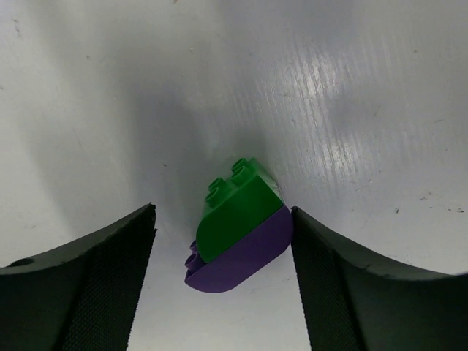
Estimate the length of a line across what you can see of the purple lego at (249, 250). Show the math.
Actual size: about 5.4 cm
Edge pixels: (186, 276), (292, 233)
Size in pixels = sqrt((292 - 186)^2 + (276 - 233)^2) = 114 px
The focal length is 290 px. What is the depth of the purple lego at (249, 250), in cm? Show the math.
Distance from the camera = focal length * actual size / size in pixels = 290 * 5.4 / 114 = 13.7 cm
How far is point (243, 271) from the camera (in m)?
0.133
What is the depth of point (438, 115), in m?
0.147
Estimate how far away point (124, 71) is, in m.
0.141
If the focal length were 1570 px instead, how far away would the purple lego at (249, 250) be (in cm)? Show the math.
Distance from the camera = focal length * actual size / size in pixels = 1570 * 5.4 / 114 = 74.4 cm
